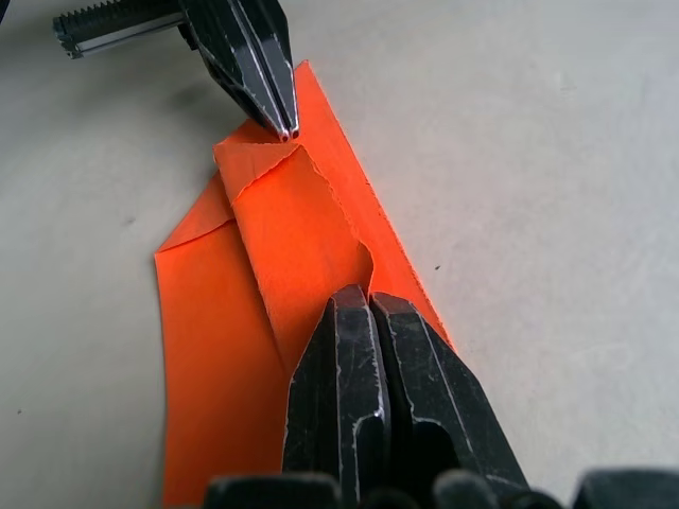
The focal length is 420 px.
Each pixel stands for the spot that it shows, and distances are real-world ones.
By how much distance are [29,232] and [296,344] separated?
0.414ft

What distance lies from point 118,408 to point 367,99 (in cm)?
13.0

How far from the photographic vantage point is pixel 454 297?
112 millimetres

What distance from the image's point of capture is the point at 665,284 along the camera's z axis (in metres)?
0.10

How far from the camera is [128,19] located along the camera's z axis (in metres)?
0.15

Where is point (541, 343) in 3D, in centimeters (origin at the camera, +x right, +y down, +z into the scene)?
(5.0, 2.3, 10.2)

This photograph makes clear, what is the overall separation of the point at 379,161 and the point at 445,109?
0.03 metres

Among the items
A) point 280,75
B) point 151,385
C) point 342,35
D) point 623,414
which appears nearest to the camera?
point 623,414

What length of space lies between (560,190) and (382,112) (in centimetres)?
6.6

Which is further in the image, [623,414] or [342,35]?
[342,35]

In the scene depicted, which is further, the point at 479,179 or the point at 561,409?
the point at 479,179

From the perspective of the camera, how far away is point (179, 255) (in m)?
0.14

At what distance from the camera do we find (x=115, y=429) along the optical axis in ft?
0.36

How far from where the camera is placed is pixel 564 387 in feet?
0.31

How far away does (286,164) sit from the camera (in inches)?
5.41

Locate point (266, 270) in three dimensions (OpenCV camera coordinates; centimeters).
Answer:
(-2.1, 0.5, 11.8)

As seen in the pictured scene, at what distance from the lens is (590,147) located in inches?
5.04

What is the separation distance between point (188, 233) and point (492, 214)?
0.10 metres

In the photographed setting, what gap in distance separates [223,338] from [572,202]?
107mm

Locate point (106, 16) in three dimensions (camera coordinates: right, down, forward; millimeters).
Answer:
(-84, -85, 148)

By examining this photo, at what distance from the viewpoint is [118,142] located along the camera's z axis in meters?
0.18

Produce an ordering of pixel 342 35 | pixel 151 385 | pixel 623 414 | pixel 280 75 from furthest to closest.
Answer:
pixel 342 35, pixel 280 75, pixel 151 385, pixel 623 414

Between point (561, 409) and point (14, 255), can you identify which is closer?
point (561, 409)
